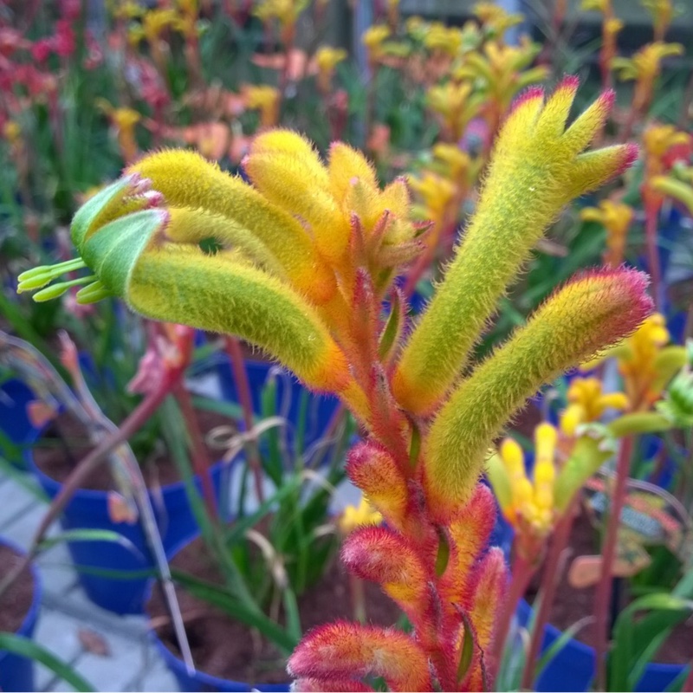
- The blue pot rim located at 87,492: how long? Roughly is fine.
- 16 centimeters.
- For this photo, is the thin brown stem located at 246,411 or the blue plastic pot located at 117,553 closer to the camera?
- The thin brown stem.
